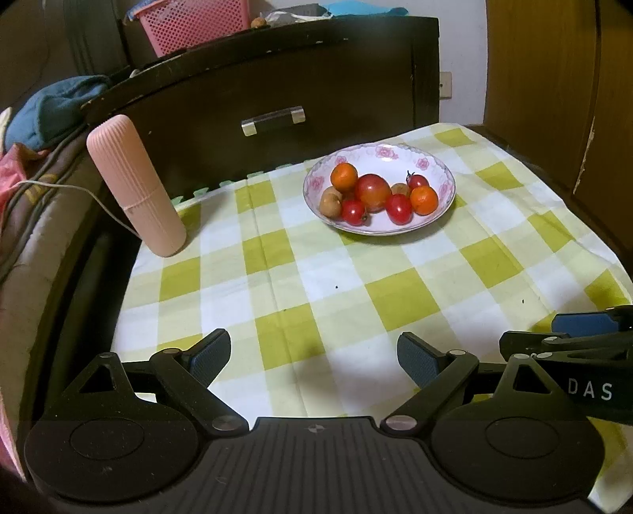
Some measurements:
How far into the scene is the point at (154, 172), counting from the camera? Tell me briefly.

Roughly 11.6 in from the viewpoint.

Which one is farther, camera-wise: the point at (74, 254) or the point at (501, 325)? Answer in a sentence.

The farther one is the point at (74, 254).

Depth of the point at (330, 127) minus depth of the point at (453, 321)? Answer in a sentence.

The gap is 6.8 in.

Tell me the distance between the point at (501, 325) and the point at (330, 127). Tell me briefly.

Roughly 14.1 in in a straight line.

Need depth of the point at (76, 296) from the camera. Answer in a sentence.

The camera is 10.8 in from the point at (76, 296).

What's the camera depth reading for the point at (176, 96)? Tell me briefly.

Approximately 13.0 in.

